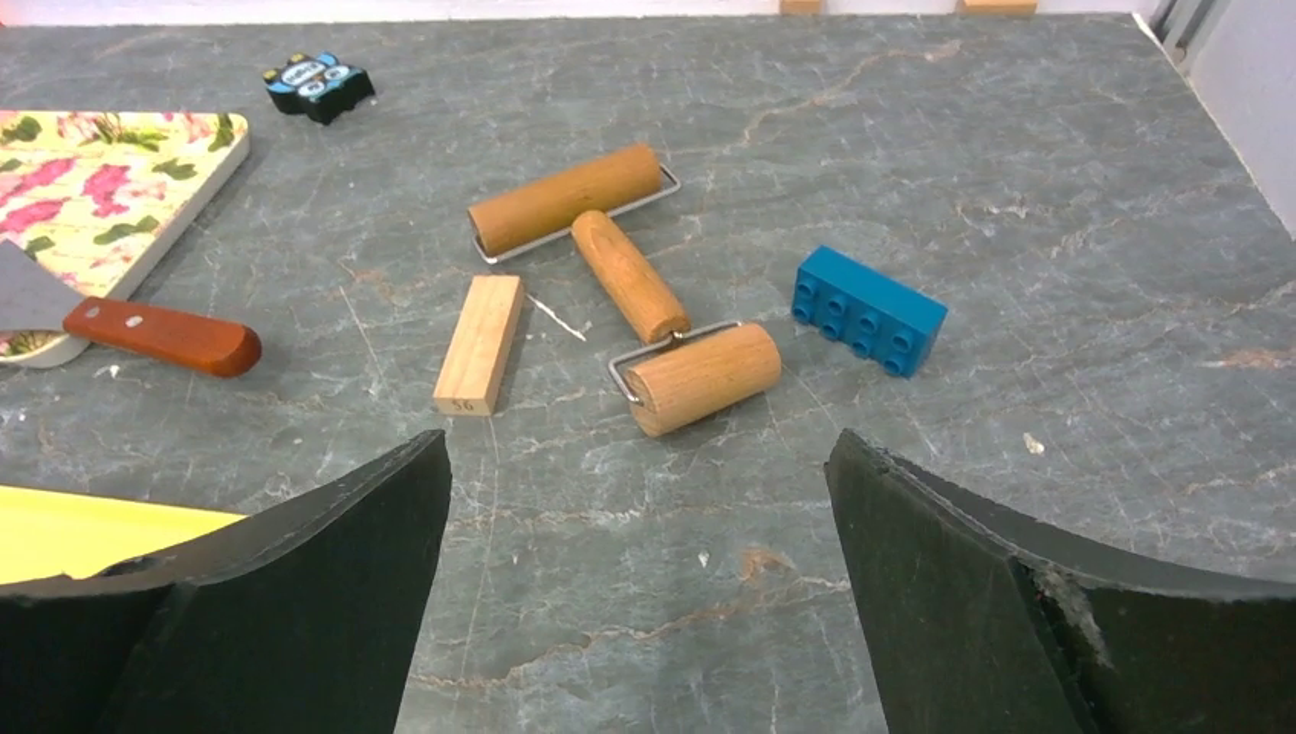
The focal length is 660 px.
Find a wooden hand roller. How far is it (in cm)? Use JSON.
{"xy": [630, 276], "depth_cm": 30.3}
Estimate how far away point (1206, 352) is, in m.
0.29
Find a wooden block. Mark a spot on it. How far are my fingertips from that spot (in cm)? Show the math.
Where the fingertips would meet: pixel (637, 443), depth ≈ 15.0 cm
Wooden block: pixel (480, 343), depth ≈ 30.5 cm
Ahead = object depth − fingertip depth = 30.5 − 15.0 = 15.5 cm
Right of the fingertips ≈ -7.4 cm
Down from the fingertips ≈ -2.9 cm
Total distance = √(ahead² + right² + down²) = √(15.5² + (-7.4)² + (-2.9)²) = 17.4 cm
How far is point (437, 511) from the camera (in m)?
0.14
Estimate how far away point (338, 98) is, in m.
0.46
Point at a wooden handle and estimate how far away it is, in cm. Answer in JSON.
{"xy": [161, 334], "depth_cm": 30.3}
